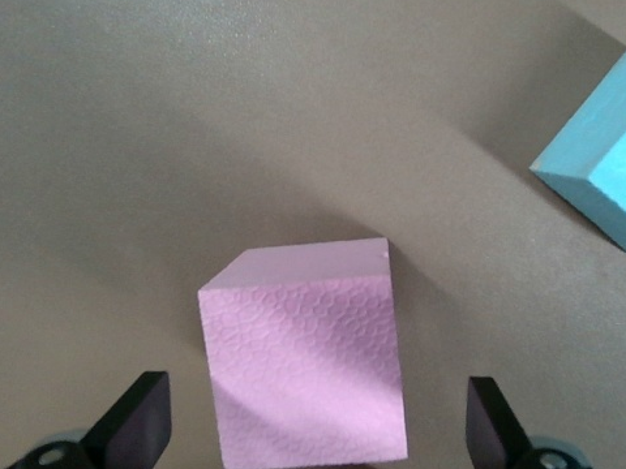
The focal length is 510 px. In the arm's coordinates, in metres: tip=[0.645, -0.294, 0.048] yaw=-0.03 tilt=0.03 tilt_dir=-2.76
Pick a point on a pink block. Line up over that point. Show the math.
Pink block: at (299, 325)
Going straight down, the gripper lands at: (319, 401)
Error right in the picture ≈ -0.004 m
Error up in the picture ≈ 0.029 m
Picture right, in the arm's axes = (cos(yaw), sin(yaw)) = (cos(-0.03), sin(-0.03)) = (1.000, -0.030)
Picture up, in the arm's axes = (-sin(yaw), cos(yaw)) = (0.030, 1.000)
Move = error right · picture right + error up · picture up = -0.004 · (1.000, -0.030) + 0.029 · (0.030, 1.000) = (-0.003, 0.029) m
Target = tip + move = (0.645, -0.294) + (-0.003, 0.029) = (0.642, -0.265) m
Length of the move = √((-0.003)² + 0.029²) = 0.029 m
Lined up before moving (within 0.02 m)? 0.029 ≥ 0.02, so no
